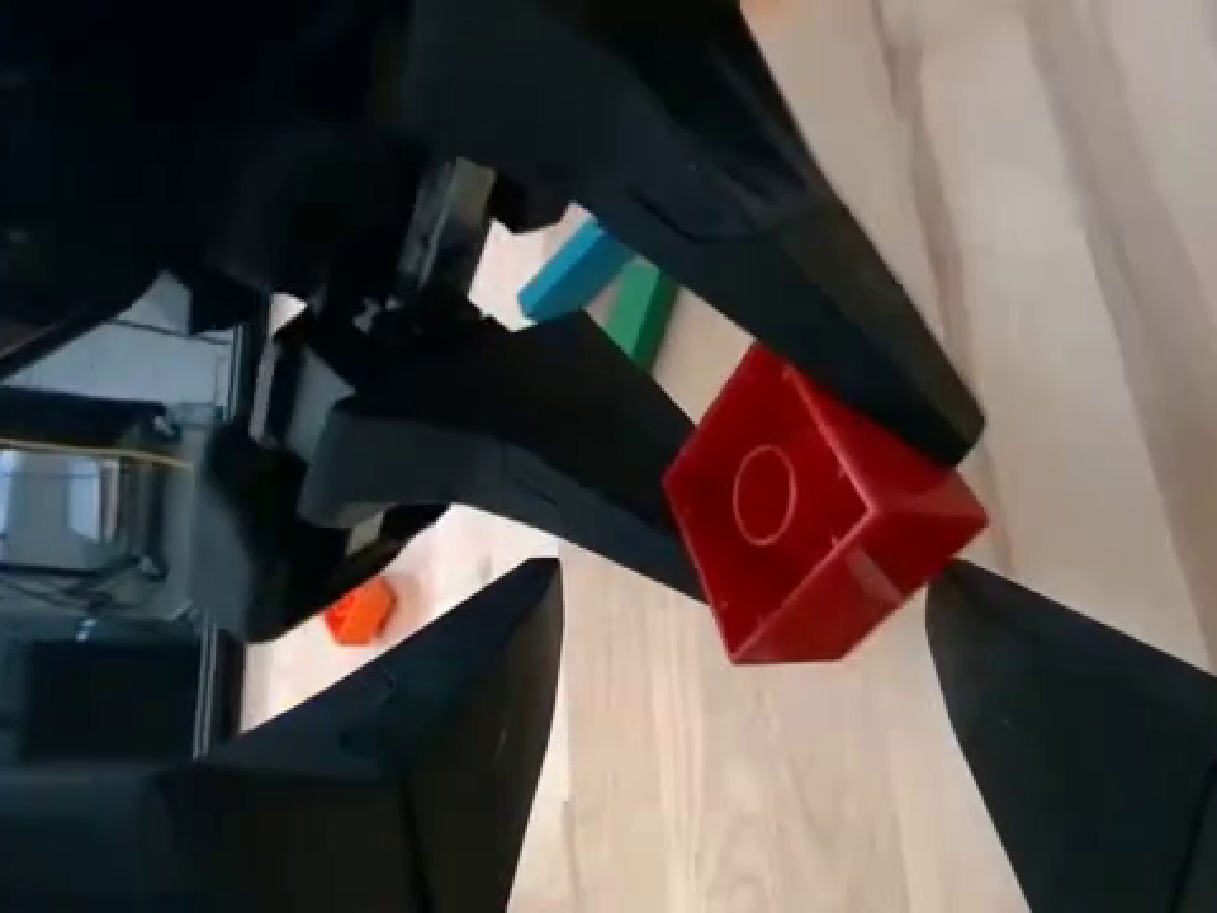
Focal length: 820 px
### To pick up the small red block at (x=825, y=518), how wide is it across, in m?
0.034

